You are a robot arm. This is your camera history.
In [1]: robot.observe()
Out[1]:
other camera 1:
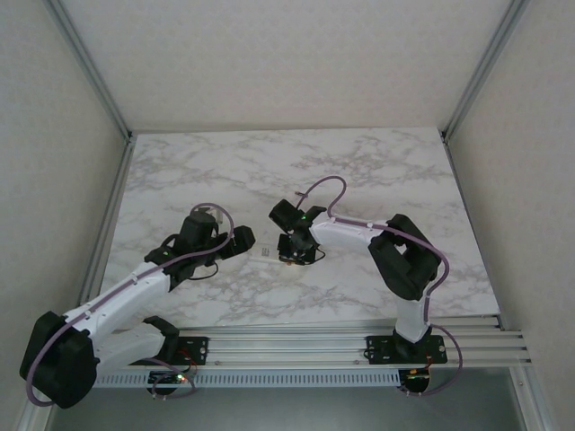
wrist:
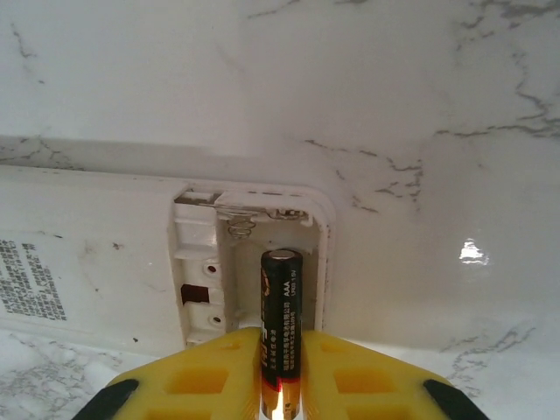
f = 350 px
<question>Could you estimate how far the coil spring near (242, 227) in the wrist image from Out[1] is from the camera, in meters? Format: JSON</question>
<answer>{"result_m": 0.081}</answer>
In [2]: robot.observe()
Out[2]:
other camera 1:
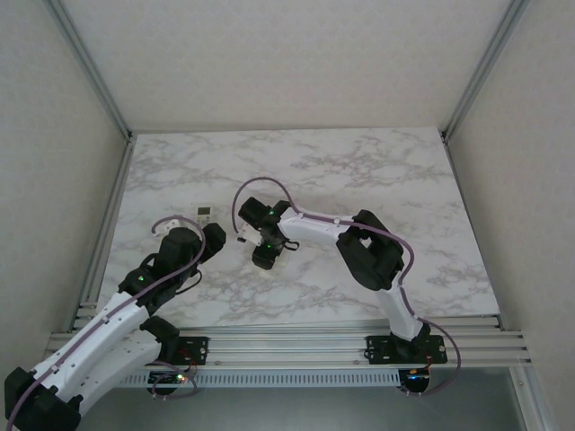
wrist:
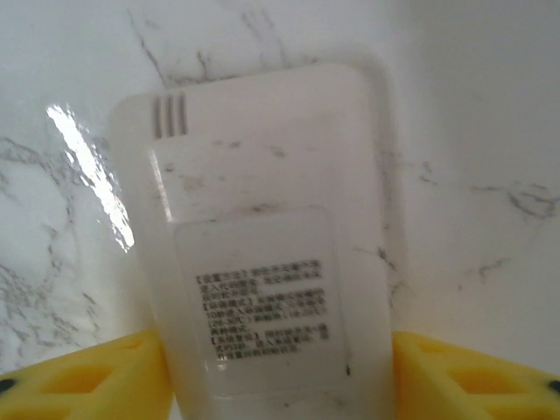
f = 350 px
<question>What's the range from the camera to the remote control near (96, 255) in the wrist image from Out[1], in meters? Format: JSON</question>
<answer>{"result_m": 0.085}</answer>
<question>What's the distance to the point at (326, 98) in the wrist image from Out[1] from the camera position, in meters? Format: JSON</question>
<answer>{"result_m": 0.074}</answer>
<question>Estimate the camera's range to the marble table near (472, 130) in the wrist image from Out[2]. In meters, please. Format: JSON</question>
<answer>{"result_m": 0.080}</answer>
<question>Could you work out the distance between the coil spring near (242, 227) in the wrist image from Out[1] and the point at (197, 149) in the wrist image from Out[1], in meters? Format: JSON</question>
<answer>{"result_m": 0.023}</answer>
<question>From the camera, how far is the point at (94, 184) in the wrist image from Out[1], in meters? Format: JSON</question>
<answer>{"result_m": 0.084}</answer>
